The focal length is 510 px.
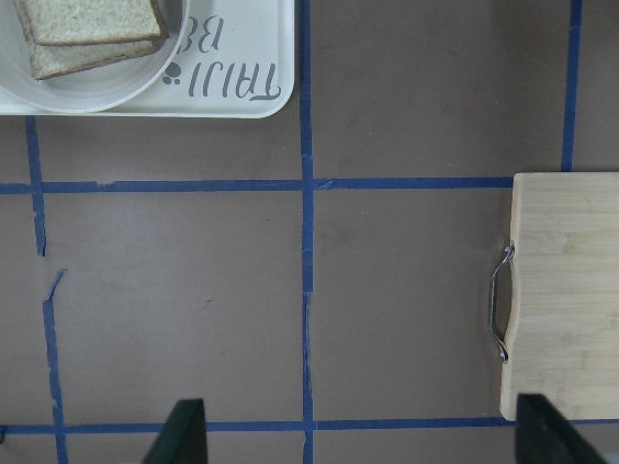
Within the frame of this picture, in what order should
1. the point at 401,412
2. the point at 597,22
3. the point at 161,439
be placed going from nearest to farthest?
the point at 161,439, the point at 597,22, the point at 401,412

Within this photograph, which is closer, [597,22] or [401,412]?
[597,22]

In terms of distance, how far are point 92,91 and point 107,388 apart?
0.28m

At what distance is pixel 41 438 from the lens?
507mm

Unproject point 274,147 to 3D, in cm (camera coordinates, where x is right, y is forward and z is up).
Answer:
(-3.1, 45.8, 7.6)

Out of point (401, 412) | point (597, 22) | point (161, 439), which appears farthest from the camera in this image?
point (401, 412)

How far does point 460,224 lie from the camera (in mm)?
469

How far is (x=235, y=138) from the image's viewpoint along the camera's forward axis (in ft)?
1.50

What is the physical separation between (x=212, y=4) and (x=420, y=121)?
20.7 centimetres

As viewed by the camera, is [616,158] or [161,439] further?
[616,158]

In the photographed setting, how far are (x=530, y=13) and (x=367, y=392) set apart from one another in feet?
1.24

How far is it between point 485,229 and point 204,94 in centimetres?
28.2

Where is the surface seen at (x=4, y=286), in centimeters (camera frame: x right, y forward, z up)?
(-28.0, 47.5, -5.1)

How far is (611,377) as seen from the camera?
1.571 feet

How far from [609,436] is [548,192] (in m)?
0.26

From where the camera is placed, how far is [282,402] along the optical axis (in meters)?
0.50

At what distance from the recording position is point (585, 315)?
1.533 ft

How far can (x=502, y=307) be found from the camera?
0.48 meters

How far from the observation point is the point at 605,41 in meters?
0.44

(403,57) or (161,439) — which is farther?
(403,57)

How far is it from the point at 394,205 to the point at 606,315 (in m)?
0.22

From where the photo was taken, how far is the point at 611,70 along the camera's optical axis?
0.44 metres

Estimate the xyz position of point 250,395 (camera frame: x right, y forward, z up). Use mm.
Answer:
(-57, 500, -159)
